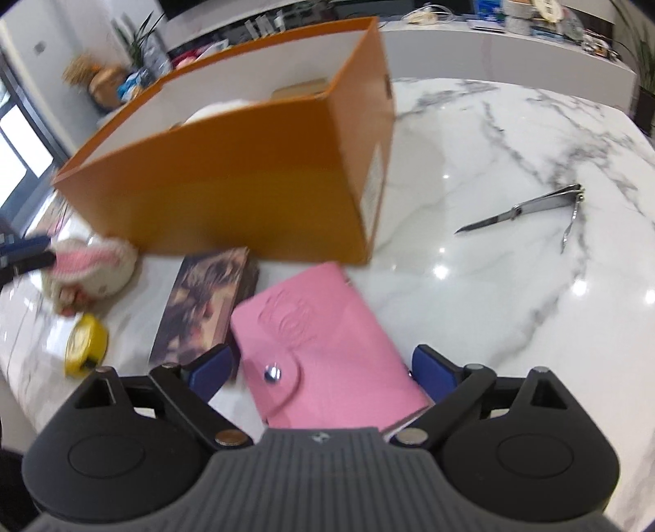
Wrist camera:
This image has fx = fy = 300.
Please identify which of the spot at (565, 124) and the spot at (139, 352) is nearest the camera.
the spot at (139, 352)

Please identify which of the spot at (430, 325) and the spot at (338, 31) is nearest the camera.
the spot at (430, 325)

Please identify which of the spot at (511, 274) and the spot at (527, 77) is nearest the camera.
the spot at (511, 274)

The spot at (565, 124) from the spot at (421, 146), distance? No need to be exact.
211 mm

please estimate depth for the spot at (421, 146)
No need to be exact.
263 mm

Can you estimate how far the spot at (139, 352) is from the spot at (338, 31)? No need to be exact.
344 mm

